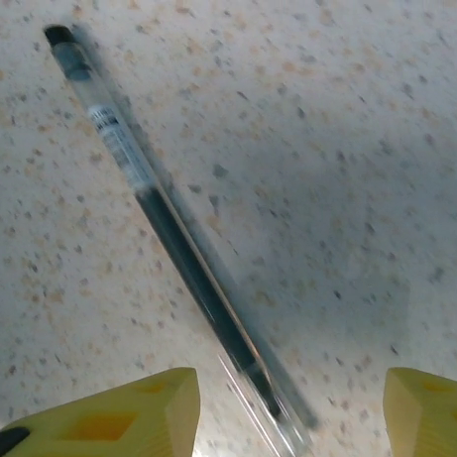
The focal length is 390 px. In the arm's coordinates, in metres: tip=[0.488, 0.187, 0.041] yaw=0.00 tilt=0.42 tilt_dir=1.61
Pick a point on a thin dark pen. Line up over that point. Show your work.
Thin dark pen: at (173, 249)
Spot straight below the gripper: (291, 351)
Gap right in the image: about -0.034 m
Gap up in the image: about 0.032 m
Image right, in the arm's axes = (cos(yaw), sin(yaw)) = (cos(0.00), sin(0.00)) = (1.000, 0.000)
Image up, in the arm's axes = (-sin(yaw), cos(yaw)) = (0.000, 1.000)
Move = gap right * image right + gap up * image up = -0.034 * (1.000, 0.000) + 0.032 * (0.000, 1.000) = (-0.034, 0.032) m
New position = tip + move = (0.488, 0.187) + (-0.034, 0.032) = (0.454, 0.219) m
Length of the move = sqrt((-0.034)^2 + 0.032^2) = 0.047 m
Lined up before the move (within 0.02 m)? 0.047 >= 0.02, so no
